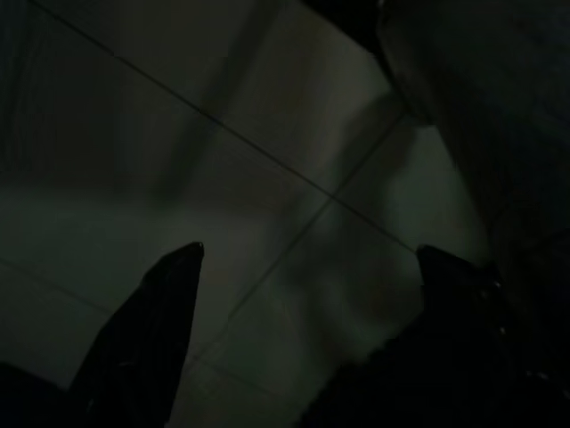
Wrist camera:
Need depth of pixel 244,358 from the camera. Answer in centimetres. About 83.4 cm.
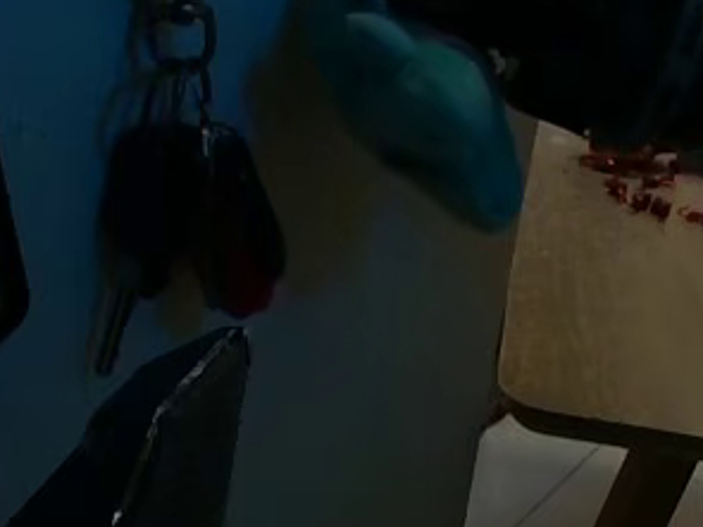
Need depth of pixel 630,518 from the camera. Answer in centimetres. About 70.4 cm.
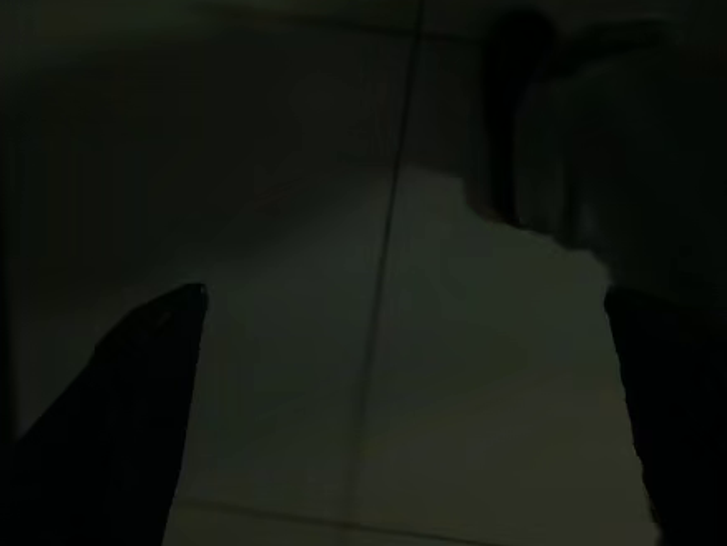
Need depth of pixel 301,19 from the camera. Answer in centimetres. About 51.4 cm.
